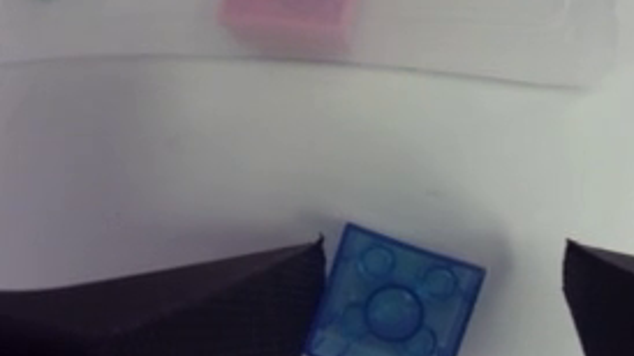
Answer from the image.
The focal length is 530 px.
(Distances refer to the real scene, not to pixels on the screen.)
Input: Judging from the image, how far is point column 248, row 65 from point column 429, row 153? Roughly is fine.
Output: 6 cm
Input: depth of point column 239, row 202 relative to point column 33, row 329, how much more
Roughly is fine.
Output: 9 cm
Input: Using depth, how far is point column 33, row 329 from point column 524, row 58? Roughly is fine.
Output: 13 cm
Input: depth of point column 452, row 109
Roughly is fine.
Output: 13 cm
